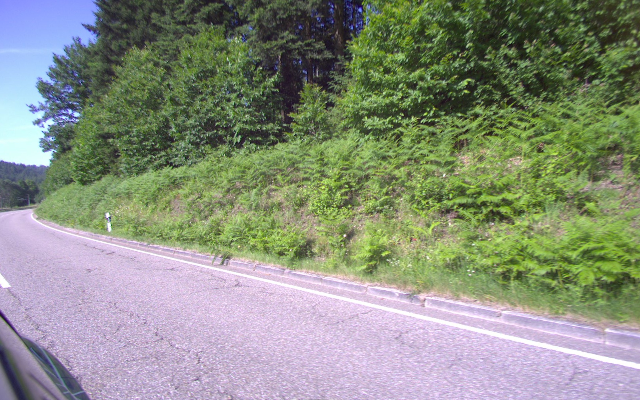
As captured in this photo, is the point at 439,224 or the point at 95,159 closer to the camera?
the point at 439,224

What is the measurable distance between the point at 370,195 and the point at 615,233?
182 inches

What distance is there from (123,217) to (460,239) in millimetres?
15286

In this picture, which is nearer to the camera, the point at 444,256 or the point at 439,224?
the point at 444,256

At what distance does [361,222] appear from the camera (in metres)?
7.31

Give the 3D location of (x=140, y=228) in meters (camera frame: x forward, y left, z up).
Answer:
(12.99, 6.82, -1.12)

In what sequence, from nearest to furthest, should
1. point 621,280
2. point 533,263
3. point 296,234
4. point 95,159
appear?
point 621,280 → point 533,263 → point 296,234 → point 95,159

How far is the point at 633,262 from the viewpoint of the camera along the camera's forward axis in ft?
12.3

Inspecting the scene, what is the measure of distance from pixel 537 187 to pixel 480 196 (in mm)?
856

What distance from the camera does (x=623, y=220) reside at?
460 centimetres

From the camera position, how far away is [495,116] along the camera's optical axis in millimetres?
7912

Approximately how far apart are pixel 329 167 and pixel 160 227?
26.5 ft

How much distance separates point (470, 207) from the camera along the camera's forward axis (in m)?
5.84

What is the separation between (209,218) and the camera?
454 inches

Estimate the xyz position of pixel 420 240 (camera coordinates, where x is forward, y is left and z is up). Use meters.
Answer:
(6.17, -1.95, -0.75)

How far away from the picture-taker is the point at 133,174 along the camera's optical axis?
21.4m

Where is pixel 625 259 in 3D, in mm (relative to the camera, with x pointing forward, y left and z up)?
(3682, -3441, -652)

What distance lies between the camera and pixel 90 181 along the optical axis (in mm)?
33158

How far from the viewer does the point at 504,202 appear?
17.6ft

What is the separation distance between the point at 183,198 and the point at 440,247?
32.1ft

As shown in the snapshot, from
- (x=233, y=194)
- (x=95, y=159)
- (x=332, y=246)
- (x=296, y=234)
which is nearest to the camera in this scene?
(x=332, y=246)

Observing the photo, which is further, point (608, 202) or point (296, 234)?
point (296, 234)

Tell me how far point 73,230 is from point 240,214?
1578 cm
